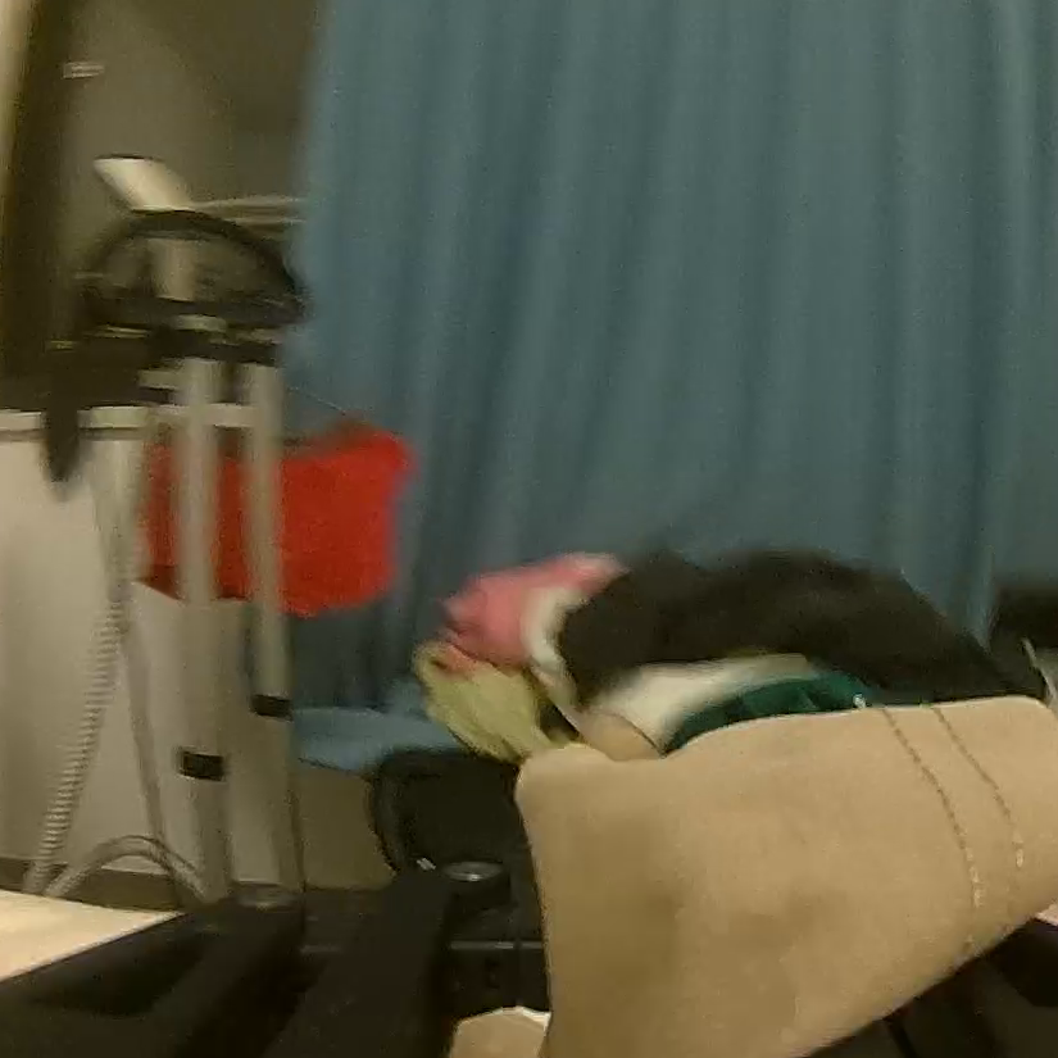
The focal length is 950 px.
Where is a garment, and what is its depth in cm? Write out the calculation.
Location: (859, 623)
Edge pixels: (561, 625), (954, 625)
Size in pixels = 954 − 561 = 393 px
Real size ≈ 45.4 cm
Depth = focal length × real size / size in pixels = 950 × 45.4 / 393 = 109.7 cm
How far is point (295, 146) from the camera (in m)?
1.506
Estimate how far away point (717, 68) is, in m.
1.271
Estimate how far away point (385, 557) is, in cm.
101.7
